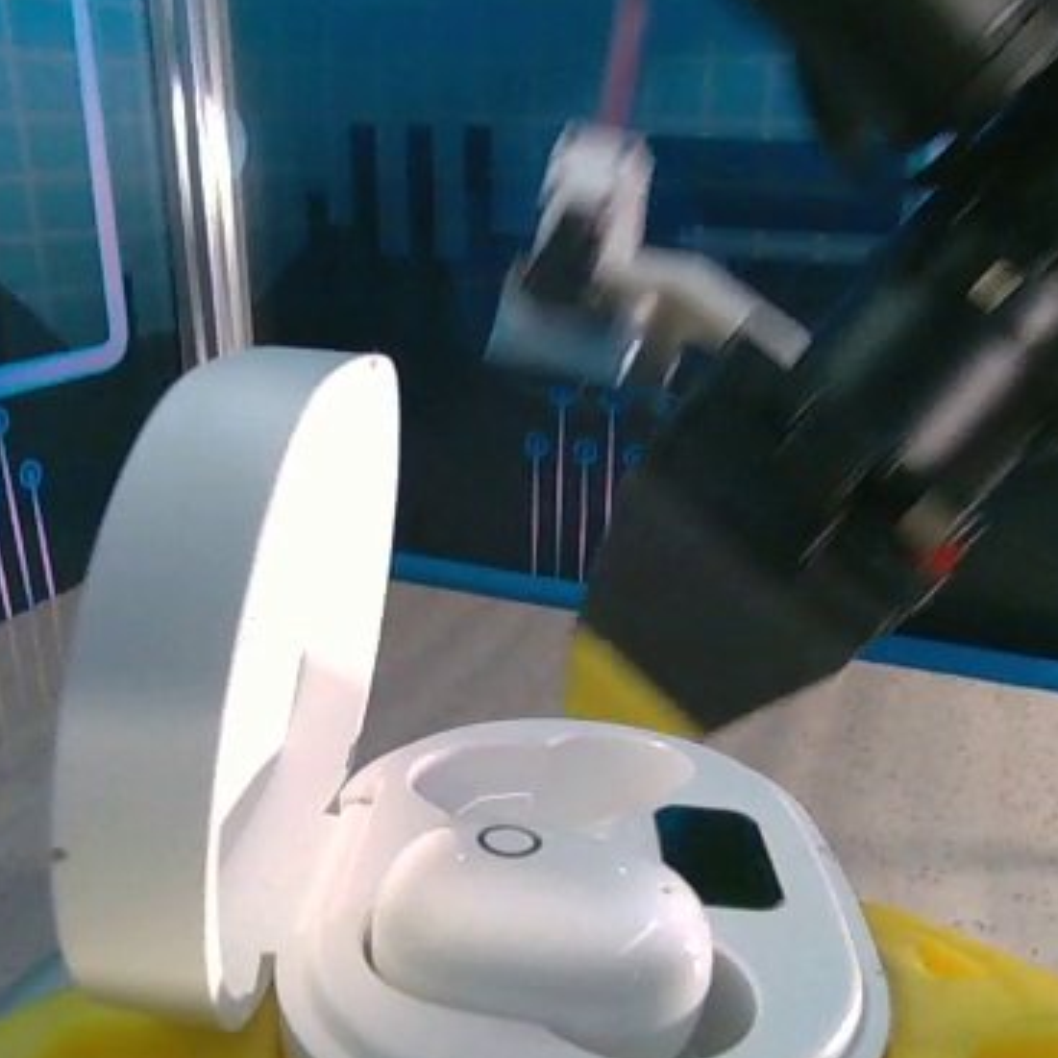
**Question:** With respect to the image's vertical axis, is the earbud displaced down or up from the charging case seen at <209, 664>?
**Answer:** down

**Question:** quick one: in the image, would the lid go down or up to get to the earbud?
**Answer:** down

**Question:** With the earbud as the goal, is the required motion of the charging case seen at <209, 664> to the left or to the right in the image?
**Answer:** right

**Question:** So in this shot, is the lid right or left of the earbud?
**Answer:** left

